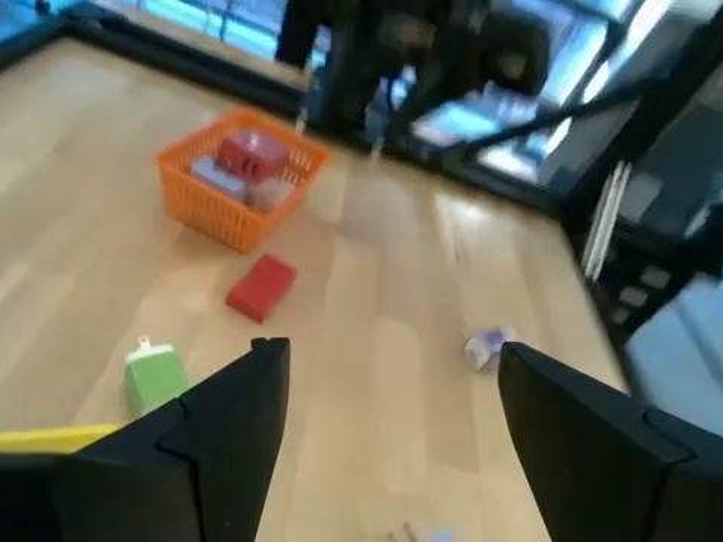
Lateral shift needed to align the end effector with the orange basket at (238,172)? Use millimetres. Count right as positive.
-107
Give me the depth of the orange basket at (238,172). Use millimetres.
428
